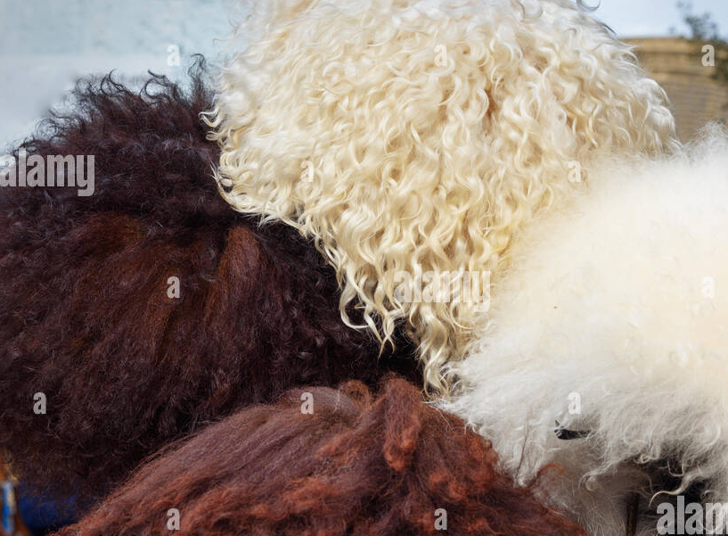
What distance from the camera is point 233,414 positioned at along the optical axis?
83 centimetres

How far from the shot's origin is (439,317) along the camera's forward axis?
86cm

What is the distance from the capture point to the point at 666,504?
741 millimetres

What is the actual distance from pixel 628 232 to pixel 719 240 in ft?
0.26

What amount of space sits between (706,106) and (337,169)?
15.7ft

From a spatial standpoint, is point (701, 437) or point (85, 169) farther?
point (85, 169)

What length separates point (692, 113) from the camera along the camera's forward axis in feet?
15.0

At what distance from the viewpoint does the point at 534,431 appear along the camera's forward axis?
0.73 meters

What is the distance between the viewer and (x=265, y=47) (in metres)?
0.99

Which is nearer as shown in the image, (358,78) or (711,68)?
(358,78)

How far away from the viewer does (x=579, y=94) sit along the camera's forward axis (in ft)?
3.05

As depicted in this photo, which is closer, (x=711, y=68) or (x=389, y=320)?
(x=389, y=320)

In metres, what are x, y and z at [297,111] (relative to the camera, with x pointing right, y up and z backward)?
(-0.07, 0.16, -0.92)

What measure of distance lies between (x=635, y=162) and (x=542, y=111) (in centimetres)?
12

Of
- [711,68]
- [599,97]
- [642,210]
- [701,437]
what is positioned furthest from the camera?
[711,68]

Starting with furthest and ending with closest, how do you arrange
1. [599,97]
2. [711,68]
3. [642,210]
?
[711,68]
[599,97]
[642,210]

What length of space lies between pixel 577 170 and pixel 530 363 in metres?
0.24

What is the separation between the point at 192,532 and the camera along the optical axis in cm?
67

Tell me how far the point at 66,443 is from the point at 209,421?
0.55 ft

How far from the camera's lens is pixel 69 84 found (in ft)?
6.89

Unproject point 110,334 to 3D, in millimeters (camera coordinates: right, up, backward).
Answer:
(-242, -65, -865)

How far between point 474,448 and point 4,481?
3.17 m

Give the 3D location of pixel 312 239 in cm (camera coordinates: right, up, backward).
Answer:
(-5, 3, -91)
